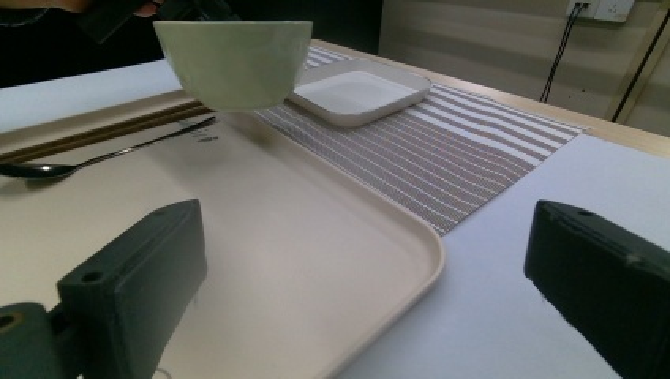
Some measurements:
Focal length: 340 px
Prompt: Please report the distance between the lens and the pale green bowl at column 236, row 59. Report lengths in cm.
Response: 24.3 cm.

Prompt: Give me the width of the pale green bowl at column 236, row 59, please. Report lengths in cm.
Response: 6.6 cm.

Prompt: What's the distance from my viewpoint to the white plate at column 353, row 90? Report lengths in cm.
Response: 43.0 cm.

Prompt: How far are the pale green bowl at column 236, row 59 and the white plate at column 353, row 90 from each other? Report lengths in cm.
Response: 21.1 cm.

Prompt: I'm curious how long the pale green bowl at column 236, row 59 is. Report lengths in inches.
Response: 3.9 in.

